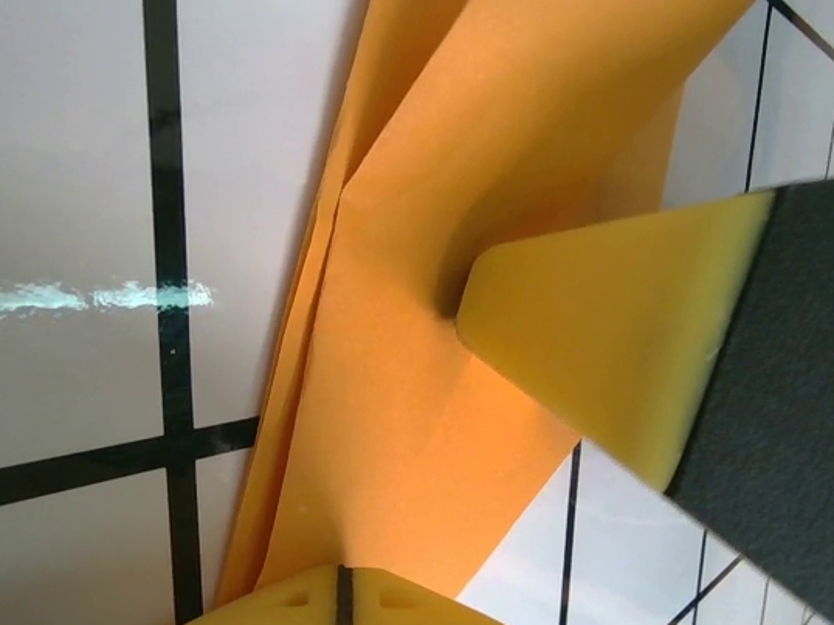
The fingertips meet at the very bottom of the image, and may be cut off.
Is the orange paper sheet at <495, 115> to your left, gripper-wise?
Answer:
no
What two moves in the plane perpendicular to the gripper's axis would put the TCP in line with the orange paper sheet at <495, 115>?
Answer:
right 24 millimetres / up 66 millimetres
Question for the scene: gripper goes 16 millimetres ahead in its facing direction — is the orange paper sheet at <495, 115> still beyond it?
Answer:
yes
